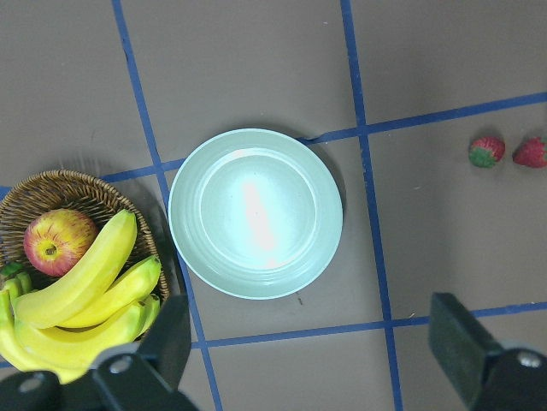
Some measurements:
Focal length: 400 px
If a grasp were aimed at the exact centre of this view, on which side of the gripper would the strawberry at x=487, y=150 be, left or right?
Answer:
right
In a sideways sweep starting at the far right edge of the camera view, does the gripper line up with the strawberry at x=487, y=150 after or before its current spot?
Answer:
before
